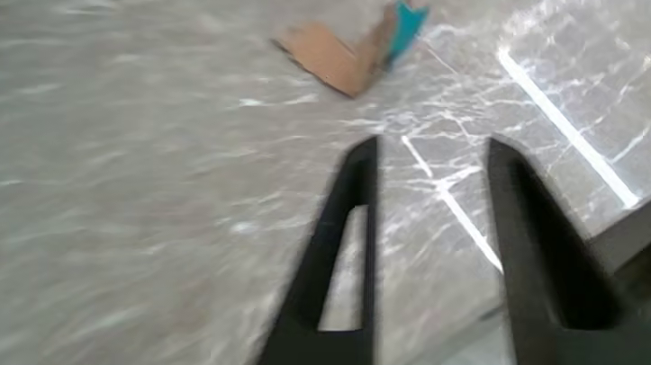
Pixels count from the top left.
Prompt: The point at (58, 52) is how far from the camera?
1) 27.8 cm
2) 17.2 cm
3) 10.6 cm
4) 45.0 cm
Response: 4)

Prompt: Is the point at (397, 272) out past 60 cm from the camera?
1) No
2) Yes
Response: 1)

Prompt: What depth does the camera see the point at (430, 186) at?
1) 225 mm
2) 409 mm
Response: 2)

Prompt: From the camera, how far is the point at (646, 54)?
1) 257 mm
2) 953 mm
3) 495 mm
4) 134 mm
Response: 3)

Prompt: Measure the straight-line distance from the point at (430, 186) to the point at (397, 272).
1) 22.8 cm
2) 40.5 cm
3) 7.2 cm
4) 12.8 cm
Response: 3)

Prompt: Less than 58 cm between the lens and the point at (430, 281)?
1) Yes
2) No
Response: 1)

